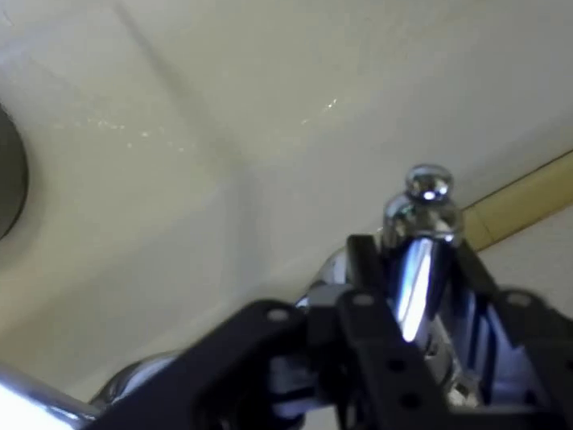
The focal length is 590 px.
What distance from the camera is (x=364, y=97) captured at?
53.9cm

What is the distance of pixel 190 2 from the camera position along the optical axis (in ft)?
1.669

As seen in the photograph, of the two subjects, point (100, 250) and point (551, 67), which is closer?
point (551, 67)

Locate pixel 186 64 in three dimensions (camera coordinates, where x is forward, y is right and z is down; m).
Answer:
(0.531, -0.090, -0.135)

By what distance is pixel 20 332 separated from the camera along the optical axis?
63.8 centimetres

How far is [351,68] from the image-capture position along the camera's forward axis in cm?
53.1

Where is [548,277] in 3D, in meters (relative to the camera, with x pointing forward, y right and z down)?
(0.341, 0.153, 0.036)

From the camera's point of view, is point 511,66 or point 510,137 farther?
point 511,66

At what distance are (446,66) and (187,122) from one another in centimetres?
24.1

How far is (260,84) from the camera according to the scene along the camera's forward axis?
53.8 cm

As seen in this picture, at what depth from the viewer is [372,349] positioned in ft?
0.333

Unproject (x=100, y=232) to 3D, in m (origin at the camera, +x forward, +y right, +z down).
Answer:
(0.603, -0.189, 0.018)

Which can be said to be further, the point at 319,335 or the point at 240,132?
the point at 240,132

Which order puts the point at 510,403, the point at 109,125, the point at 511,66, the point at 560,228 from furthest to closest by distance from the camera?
the point at 109,125 > the point at 511,66 > the point at 560,228 > the point at 510,403

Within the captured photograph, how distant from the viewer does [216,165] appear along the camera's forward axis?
57.1cm

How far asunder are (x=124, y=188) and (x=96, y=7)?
0.169 m

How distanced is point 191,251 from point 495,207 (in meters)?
0.307

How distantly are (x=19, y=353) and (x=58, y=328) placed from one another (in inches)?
2.02

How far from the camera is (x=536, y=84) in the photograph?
449 millimetres

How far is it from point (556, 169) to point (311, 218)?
0.670 ft

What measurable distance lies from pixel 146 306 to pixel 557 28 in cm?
45.0

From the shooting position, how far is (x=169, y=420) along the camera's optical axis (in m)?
0.091

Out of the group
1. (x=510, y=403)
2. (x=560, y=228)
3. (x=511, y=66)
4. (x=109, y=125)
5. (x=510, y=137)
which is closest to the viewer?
(x=510, y=403)
